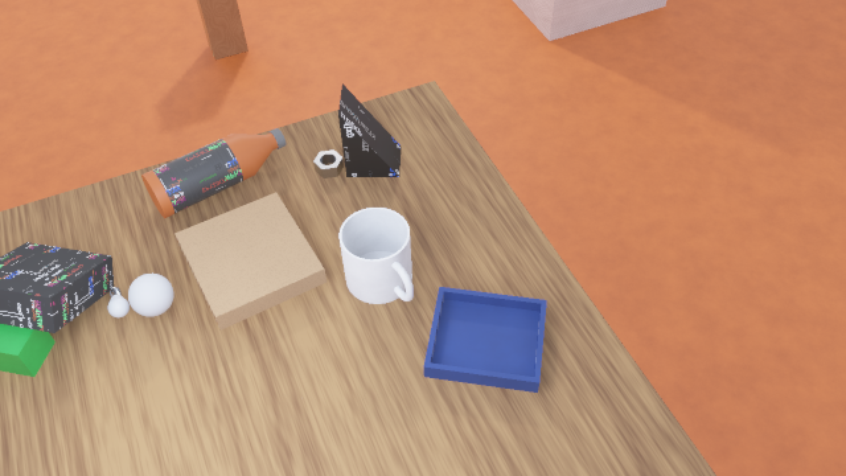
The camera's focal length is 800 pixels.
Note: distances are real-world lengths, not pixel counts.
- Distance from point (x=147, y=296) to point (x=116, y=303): 5.4 centimeters
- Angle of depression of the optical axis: 50 deg
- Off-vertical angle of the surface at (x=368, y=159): 0 deg
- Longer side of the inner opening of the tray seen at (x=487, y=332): 12.7 centimeters
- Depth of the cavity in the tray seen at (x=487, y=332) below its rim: 1.7 centimeters
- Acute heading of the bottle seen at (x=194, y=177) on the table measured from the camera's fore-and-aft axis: 56 deg
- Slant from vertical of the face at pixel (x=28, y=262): 62 deg
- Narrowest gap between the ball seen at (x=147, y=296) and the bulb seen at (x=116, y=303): 0.7 centimeters
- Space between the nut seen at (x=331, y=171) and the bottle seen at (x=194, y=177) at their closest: 5.1 centimeters
